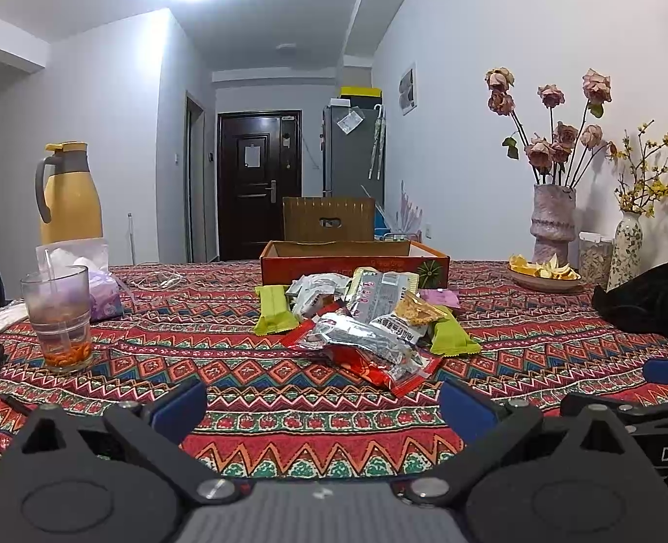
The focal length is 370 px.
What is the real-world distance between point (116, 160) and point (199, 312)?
283.9 centimetres

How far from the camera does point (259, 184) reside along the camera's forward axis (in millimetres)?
4924

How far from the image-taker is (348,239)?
1.551m

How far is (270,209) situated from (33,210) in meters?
3.138

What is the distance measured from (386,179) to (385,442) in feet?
10.545

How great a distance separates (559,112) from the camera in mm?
922

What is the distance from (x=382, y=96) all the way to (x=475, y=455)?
3.649 metres

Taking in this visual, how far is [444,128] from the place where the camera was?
1.901 metres

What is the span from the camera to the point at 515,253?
1291mm

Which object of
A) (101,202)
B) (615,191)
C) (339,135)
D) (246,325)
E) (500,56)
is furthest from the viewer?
(339,135)

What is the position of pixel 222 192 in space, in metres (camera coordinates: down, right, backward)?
(-1.110, -1.552, -4.876)

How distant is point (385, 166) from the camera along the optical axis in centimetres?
328.4

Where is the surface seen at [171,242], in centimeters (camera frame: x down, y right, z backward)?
(-28.1, -150.4, -316.9)

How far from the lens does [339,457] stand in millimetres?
225

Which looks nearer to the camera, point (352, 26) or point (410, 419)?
point (410, 419)

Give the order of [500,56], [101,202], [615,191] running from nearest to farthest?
[615,191] → [500,56] → [101,202]

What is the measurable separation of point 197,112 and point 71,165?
12.955 feet

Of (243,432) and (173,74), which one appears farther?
(173,74)

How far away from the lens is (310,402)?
298 millimetres

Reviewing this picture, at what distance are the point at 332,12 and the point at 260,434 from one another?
12.143ft

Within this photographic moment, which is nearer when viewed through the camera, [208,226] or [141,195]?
[141,195]

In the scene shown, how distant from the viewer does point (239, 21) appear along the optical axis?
2.950 meters

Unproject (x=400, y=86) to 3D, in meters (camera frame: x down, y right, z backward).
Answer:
(-1.466, 0.531, -2.606)
